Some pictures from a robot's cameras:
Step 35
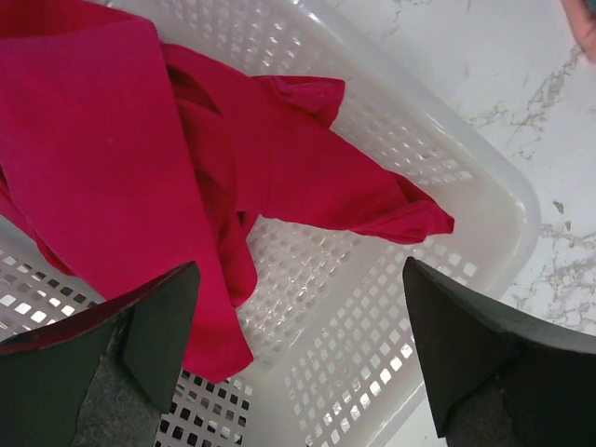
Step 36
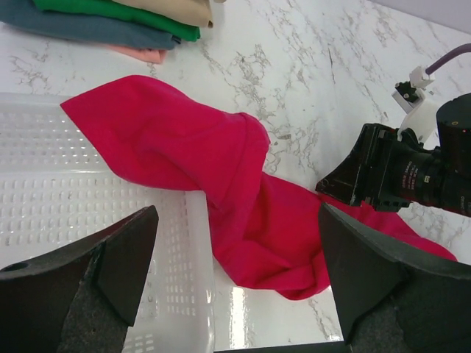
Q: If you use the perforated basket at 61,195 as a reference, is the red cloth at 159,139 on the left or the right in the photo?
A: right
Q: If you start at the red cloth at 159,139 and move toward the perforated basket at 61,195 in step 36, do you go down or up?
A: down
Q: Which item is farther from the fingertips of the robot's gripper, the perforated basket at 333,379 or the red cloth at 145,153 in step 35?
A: perforated basket
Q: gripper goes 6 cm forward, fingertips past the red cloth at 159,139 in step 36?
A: No
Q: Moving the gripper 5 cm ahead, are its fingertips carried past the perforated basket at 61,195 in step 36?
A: No
